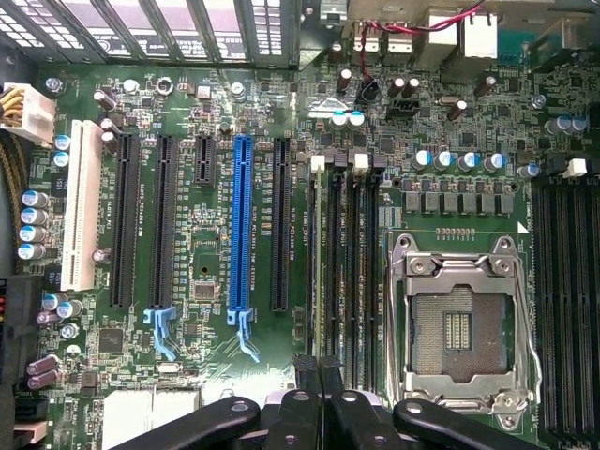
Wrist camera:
Q1. Find the depth of the empty socket at [458, 323]. Report lengths in centimetres.
A1. I'd say 19.7 cm.

Q2. Work out how far the ram at [319, 255] is from the camera's viewpoint. Report lengths in centimetres.
A2. Somewhere near 19.8 cm.

Q3. Would you say point [597, 262] lies more than 8 cm from where the camera is?
A3. Yes.

Q4. What is the distance between the camera and point [459, 384]? Report lengths in centimetres.
A4. Roughly 19.2 cm.

Q5. is the camera less than 30 cm away from point [196, 392]
A5. Yes.

Q6. How far is the empty socket at [458, 323] located from point [597, 262]? Report lengths in centimetres.
A6. About 8.5 cm.

